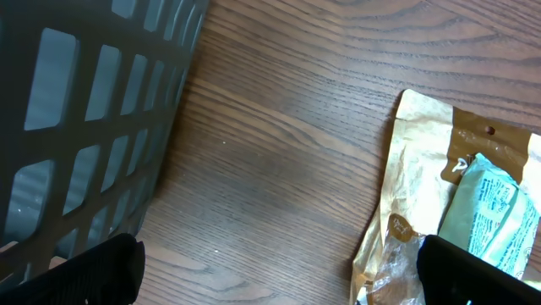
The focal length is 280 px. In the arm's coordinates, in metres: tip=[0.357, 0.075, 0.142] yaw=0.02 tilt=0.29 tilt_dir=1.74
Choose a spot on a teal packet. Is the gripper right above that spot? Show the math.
Teal packet: at (491, 220)
Spot straight below the gripper: (278, 163)
Offset right in the image ≈ 0.153 m
Offset up in the image ≈ -0.028 m
Image right, in the arm's axes = (cos(yaw), sin(yaw)) = (cos(0.02), sin(0.02)) = (1.000, 0.020)
Image up, in the arm's axes = (-sin(yaw), cos(yaw)) = (-0.020, 1.000)
Move = offset right × image right + offset up × image up = 0.153 × (1.000, 0.020) + (-0.028) × (-0.020, 1.000) = (0.154, -0.025) m
Target = tip + move = (0.357, 0.075) + (0.154, -0.025) = (0.511, 0.050) m
Distance to move = √(0.154² + (-0.025)²) = 0.156 m
Lined up (within 0.02 m)? 0.156 ≥ 0.02, so no
